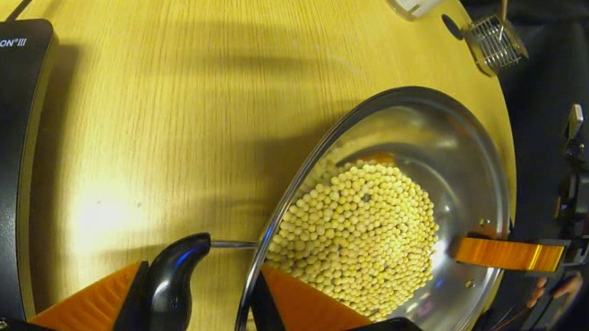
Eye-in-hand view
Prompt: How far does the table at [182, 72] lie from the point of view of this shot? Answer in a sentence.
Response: In this image, the depth of the table at [182, 72] is roughly 17.4 cm.

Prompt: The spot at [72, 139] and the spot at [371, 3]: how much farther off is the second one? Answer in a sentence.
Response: How much farther the spot at [371, 3] is than the spot at [72, 139] from the camera: 15.7 cm.

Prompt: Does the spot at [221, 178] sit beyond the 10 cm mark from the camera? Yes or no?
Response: yes

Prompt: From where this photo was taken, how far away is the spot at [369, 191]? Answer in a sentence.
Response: From the lens, the spot at [369, 191] is about 22.0 cm away.

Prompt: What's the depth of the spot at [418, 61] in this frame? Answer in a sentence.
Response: Seen from the camera, the spot at [418, 61] lies at a depth of 31.0 cm.

